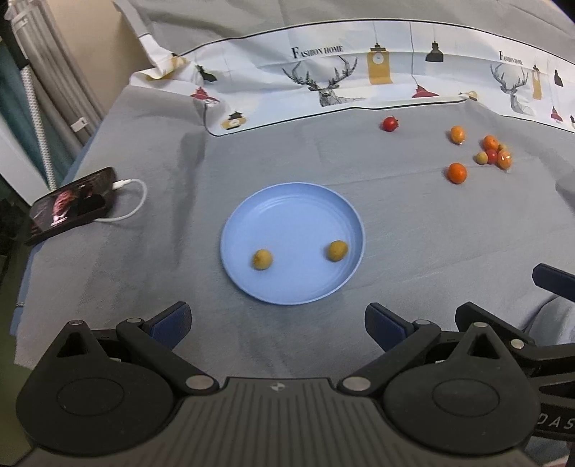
Query: Give the depth of the blue plate near (287, 200) relative to the camera. [centimetres]
Result: Its depth is about 41.5 cm.
Query: Give the depth of the tabletop near (323, 151) relative to the camera. [centimetres]
Result: Its depth is about 48.1 cm.
Query: Give the depth of the phone near (72, 204) relative to the camera. [centimetres]
Result: Its depth is about 25.8 cm.
